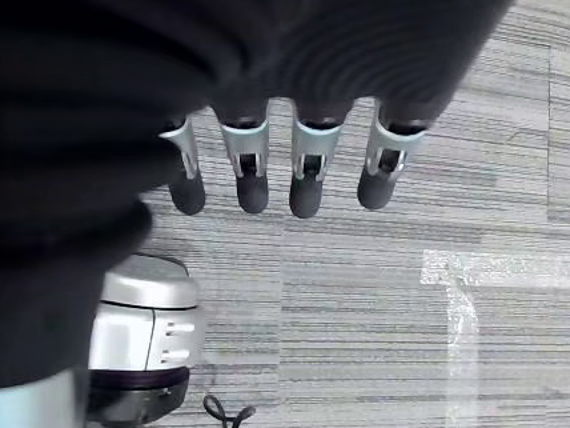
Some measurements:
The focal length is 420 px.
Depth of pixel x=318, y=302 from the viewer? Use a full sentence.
Relative to the camera, pixel x=318, y=302 sits at a depth of 24.6 in.

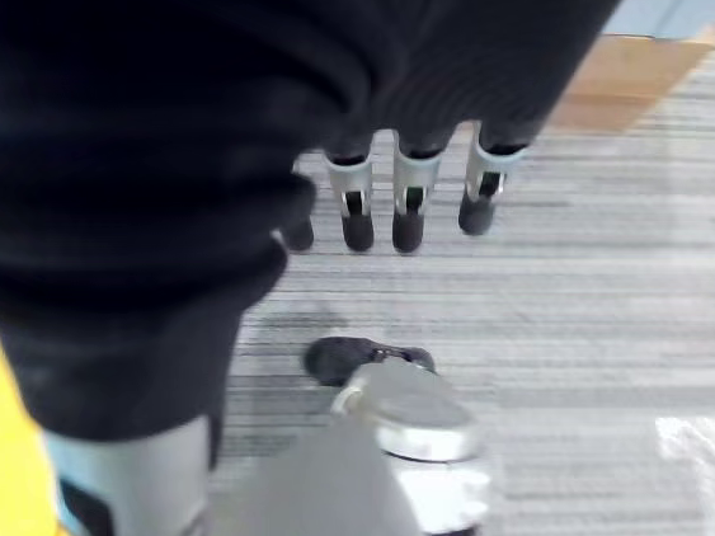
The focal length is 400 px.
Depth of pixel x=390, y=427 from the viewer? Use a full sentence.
Relative to the camera, pixel x=390, y=427 sits at a depth of 9.6 in.

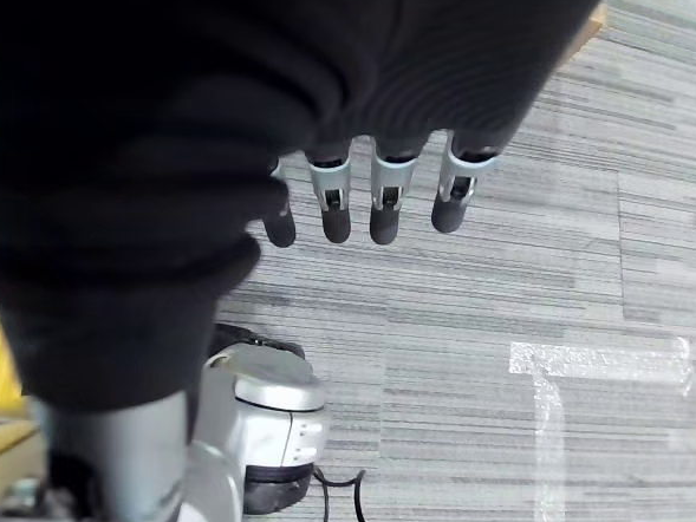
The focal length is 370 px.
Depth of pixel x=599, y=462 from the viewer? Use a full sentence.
Relative to the camera, pixel x=599, y=462 sits at a depth of 26.0 in.

